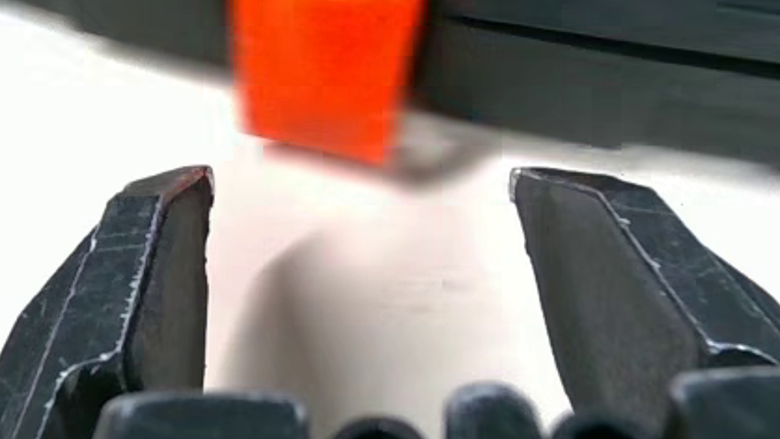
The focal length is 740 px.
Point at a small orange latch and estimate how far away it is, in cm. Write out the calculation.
Position in the image: (329, 2)
Edge pixels: (231, 15), (410, 53)
Apparent size = sqrt((410 - 231)^2 + (53 - 15)^2) = 183 px
True size: about 2.9 cm
Depth = focal length * true size / apparent size = 740 * 2.9 / 183 = 11.7 cm
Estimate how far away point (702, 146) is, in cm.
14.0
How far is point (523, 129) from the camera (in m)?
0.142
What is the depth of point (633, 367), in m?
0.074
